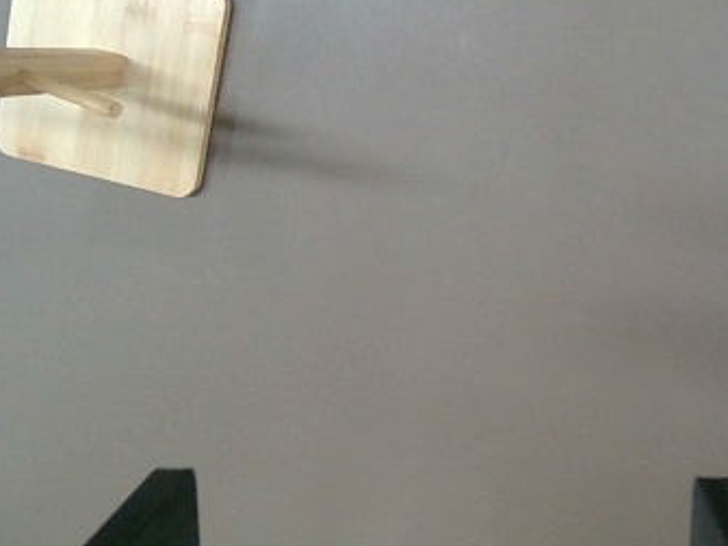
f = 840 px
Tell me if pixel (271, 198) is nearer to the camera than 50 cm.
no
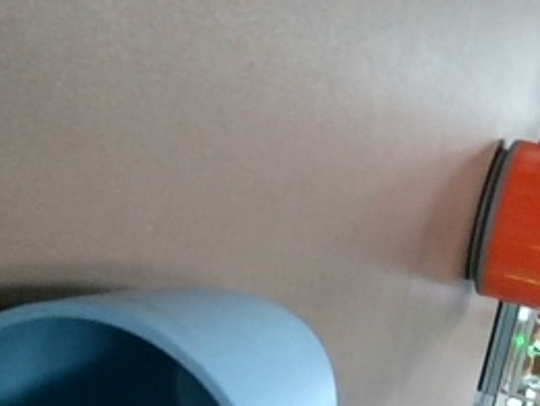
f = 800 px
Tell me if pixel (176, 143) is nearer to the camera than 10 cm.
no
